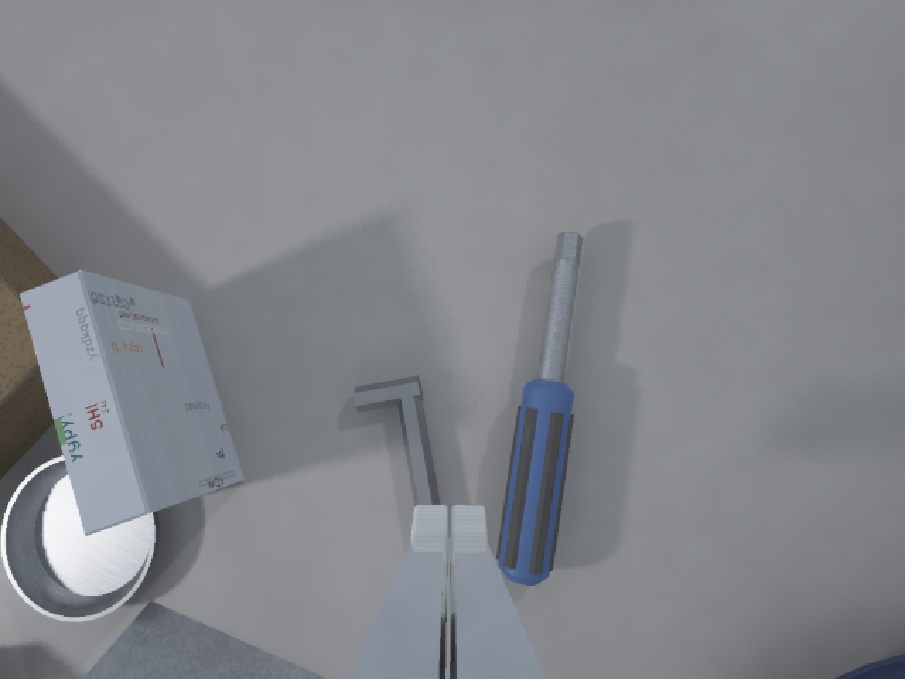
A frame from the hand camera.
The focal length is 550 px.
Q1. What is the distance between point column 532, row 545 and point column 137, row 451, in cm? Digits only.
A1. 12.0

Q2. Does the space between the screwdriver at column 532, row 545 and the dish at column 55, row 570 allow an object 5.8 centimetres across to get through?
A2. Yes.

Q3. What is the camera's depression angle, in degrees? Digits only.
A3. 83

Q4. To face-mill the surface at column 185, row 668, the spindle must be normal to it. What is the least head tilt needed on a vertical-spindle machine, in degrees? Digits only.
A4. 58

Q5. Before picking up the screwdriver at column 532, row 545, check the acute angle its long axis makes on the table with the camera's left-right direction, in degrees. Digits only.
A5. 81

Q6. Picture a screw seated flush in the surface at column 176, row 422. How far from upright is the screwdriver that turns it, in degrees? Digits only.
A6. 90

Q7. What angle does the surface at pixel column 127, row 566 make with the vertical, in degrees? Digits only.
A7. 90

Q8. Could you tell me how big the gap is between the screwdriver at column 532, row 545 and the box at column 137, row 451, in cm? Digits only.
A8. 9.4

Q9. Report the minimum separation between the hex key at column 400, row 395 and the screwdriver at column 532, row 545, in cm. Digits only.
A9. 1.8

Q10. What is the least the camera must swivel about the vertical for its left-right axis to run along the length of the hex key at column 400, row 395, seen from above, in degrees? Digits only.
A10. 80

